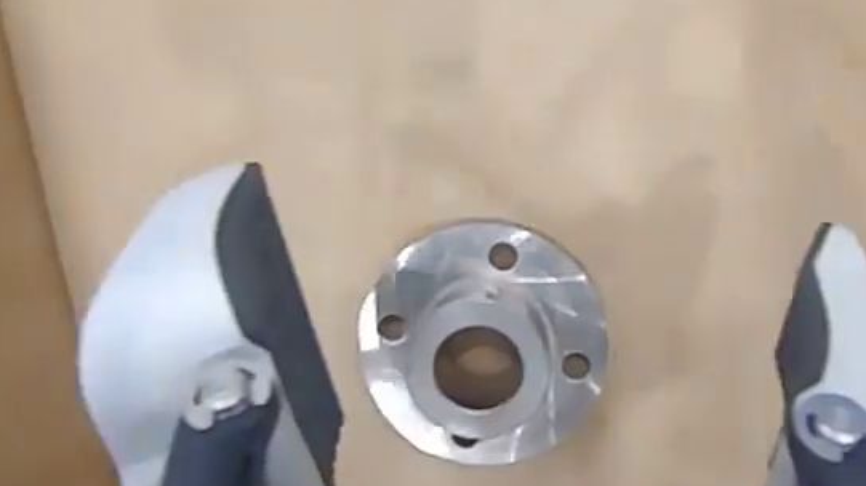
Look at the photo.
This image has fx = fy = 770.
Looking at the picture, what's the actual width of the round silver flange? Roughly is fine. Answer: The physical width of the round silver flange comes out to 6 centimeters.
Give me the range from the camera to the round silver flange. Roughly is fine. Answer: In camera coordinates, the round silver flange has a depth of 17 centimeters.
